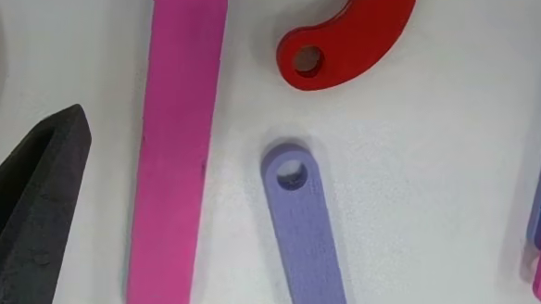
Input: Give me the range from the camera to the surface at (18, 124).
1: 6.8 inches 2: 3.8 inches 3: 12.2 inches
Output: 1
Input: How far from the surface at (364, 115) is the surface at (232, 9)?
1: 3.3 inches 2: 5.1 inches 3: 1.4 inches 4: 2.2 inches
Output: 4
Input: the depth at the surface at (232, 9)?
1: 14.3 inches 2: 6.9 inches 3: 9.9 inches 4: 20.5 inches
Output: 2
